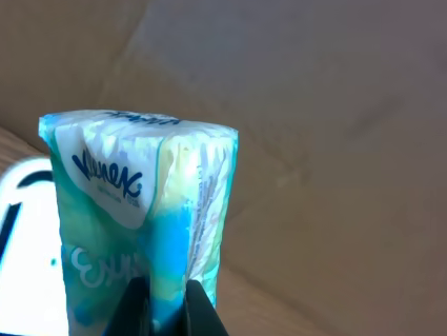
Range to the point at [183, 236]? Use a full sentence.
Looking through the camera, the point at [183, 236] is about 7.1 cm away.

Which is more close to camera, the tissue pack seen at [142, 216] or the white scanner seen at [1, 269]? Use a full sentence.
In the depth comparison of the tissue pack seen at [142, 216] and the white scanner seen at [1, 269], the closer one is the tissue pack.

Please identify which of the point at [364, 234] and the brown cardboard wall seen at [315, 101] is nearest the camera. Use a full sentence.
Measured from the camera, the closer of the point at [364, 234] and the brown cardboard wall seen at [315, 101] is the brown cardboard wall seen at [315, 101].

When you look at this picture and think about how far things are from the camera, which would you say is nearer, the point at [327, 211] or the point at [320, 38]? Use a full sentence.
Depth-wise, of the point at [327, 211] and the point at [320, 38], the nearer is the point at [320, 38].

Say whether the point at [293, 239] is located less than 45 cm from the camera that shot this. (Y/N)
Y

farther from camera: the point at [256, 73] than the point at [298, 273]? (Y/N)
N

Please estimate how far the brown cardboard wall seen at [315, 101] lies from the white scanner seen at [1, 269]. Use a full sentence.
Measured point to point, the brown cardboard wall seen at [315, 101] and the white scanner seen at [1, 269] are 19.1 cm apart.

